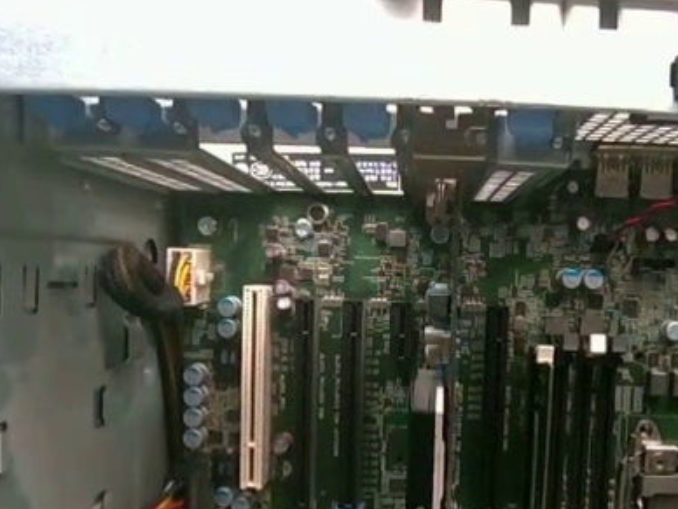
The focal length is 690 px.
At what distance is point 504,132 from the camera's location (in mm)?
183

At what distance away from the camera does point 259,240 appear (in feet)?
0.999

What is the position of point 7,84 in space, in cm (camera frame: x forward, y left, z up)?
(15.8, 6.9, 3.5)

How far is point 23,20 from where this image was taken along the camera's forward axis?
0.157 m

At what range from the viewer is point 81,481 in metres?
0.236

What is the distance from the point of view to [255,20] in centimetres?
15.2

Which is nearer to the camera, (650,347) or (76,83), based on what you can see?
(76,83)

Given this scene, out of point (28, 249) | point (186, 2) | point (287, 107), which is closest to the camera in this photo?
point (287, 107)

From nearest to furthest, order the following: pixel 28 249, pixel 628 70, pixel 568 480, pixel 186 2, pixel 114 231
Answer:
pixel 628 70 < pixel 28 249 < pixel 114 231 < pixel 568 480 < pixel 186 2

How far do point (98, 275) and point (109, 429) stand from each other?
5.7 cm

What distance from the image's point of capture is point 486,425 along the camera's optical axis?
0.944ft

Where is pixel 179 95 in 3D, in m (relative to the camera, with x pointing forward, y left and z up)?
(0.155, 0.034, 0.033)

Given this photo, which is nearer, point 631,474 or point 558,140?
point 558,140

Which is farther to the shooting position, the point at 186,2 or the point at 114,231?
the point at 186,2

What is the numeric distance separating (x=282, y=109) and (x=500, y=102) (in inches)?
2.30

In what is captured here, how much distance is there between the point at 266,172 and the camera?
0.818 feet

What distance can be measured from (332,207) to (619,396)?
14.9 cm

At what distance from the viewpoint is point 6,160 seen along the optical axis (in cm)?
19.6

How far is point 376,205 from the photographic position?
299 mm

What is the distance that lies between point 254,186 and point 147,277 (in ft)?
0.176

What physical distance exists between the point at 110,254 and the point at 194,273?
4.2 centimetres

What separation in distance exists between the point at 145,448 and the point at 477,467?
0.140 metres

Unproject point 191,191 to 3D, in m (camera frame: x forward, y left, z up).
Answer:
(0.301, 0.061, 0.026)
